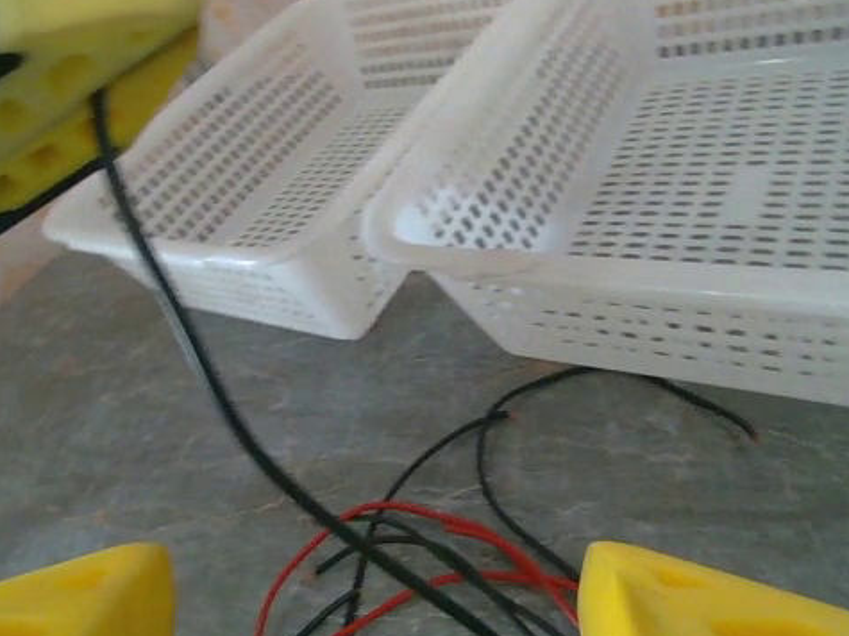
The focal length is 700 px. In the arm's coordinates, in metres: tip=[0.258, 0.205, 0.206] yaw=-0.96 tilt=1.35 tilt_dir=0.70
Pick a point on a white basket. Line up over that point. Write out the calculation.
White basket: at (676, 183)
Where the gripper would land: below the picture
Offset right in the picture ≈ 0.121 m
Offset up in the picture ≈ 0.317 m
Picture right, in the arm's axes = (cos(yaw), sin(yaw)) = (cos(-0.96), sin(-0.96)) = (0.574, -0.819)
Picture up, in the arm's axes = (-sin(yaw), cos(yaw)) = (0.819, 0.574)
Move = offset right × picture right + offset up × picture up = 0.121 × (0.574, -0.819) + 0.317 × (0.819, 0.574) = (0.329, 0.083) m
Target = tip + move = (0.258, 0.205) + (0.329, 0.083) = (0.587, 0.288) m
Length of the move = √(0.329² + 0.083²) = 0.339 m
Lined up before the move (within 0.02 m)? 0.339 ≥ 0.02, so no
